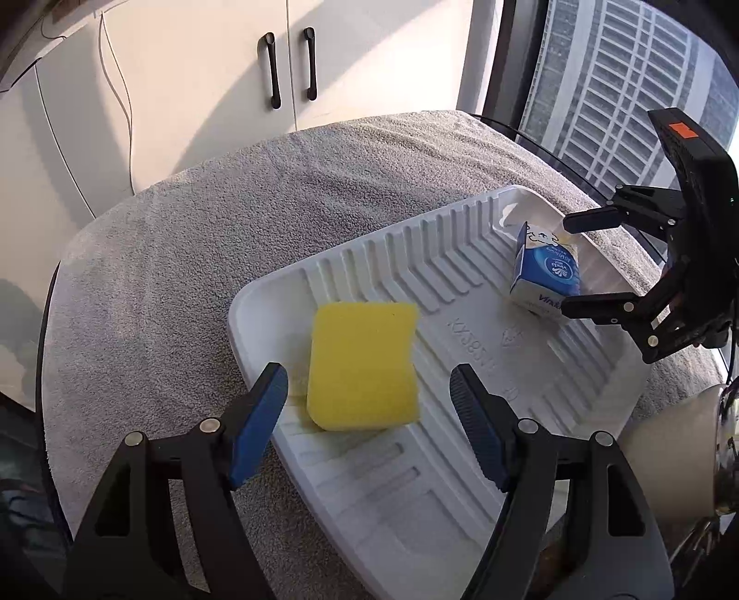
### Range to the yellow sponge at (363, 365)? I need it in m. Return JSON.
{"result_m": 0.132}

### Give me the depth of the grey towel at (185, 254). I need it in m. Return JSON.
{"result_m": 0.207}

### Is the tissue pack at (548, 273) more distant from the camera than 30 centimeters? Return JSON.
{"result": false}

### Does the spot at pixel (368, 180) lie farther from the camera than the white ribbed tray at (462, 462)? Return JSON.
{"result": true}

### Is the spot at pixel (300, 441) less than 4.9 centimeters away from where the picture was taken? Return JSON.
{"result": false}

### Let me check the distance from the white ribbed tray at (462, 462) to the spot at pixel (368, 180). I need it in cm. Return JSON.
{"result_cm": 24.9}

